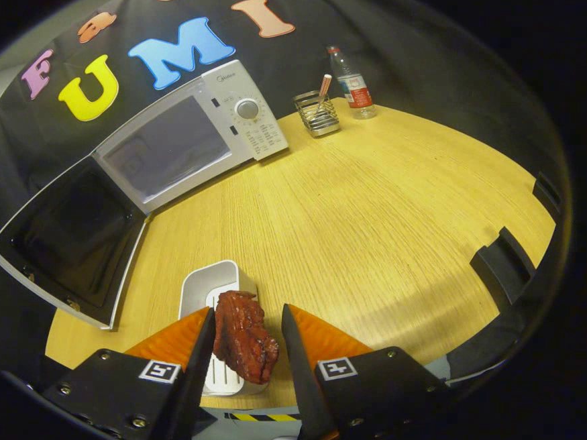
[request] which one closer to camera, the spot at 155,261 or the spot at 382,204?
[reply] spot at 382,204
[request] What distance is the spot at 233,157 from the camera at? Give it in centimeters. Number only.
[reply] 43.2
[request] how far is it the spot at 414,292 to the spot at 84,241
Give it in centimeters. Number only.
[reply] 46.2
